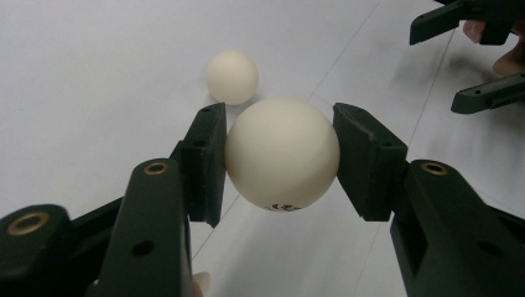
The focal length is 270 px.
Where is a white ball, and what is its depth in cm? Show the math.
Pixel: (232, 74)
Edge pixels: (232, 51), (232, 104)
Apparent span = 104 - 51 = 53 px
True span ≈ 3.8 cm
Distance from the camera = focal length × true span / apparent span = 270 × 3.8 / 53 = 19.4 cm
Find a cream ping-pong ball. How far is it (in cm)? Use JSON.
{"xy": [281, 151], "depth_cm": 9.1}
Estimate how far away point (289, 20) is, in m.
0.284
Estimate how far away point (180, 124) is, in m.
0.200
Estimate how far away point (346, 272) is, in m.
0.166
